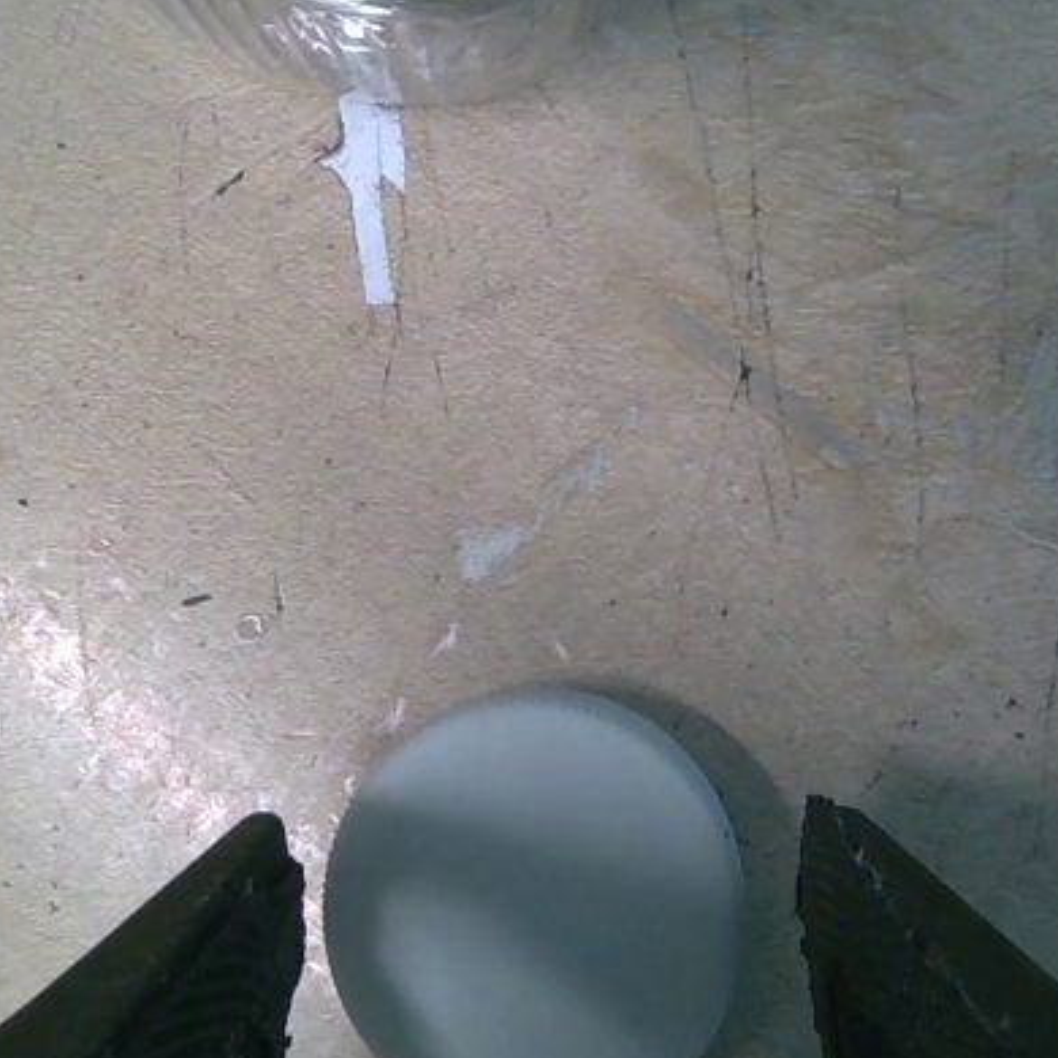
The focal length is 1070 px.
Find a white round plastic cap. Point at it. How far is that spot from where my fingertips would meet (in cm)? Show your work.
Where the fingertips would meet: pixel (551, 868), depth ~ 9.6 cm
White round plastic cap: pixel (533, 964), depth ~ 8.6 cm
Forward = object depth - fingertip depth = 8.6 - 9.6 = -1.0 cm
Right of the fingertips ~ -0.2 cm
Down from the fingertips ~ 0.5 cm
Distance = sqrt(forward**2 + right**2 + down**2) = sqrt((-1.0)**2 + (-0.2)**2 + 0.5**2) = 1.1 cm
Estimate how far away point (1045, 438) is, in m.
0.106
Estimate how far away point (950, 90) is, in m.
0.110
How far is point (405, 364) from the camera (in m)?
0.114
